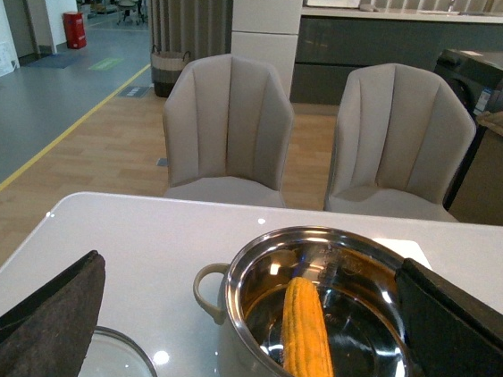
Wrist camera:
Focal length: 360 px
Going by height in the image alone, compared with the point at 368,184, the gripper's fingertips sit lower.
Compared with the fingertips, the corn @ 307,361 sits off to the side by 80 millimetres to the right.
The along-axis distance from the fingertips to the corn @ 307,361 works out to 139 millimetres.
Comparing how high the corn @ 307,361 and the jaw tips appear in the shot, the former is lower.
